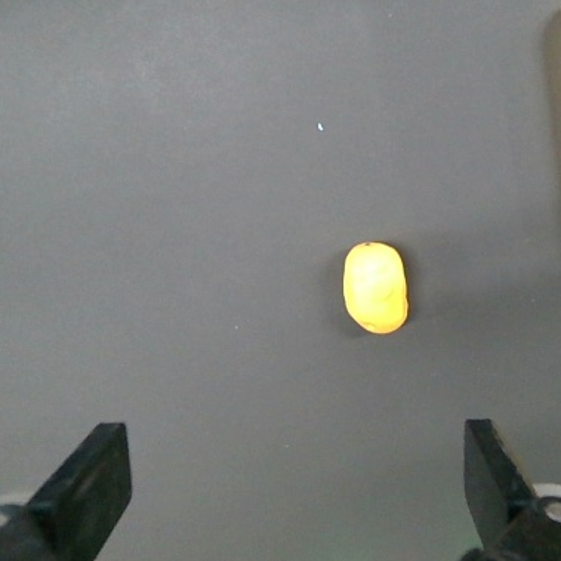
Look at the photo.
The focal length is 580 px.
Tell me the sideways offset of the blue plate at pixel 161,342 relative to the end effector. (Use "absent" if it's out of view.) absent
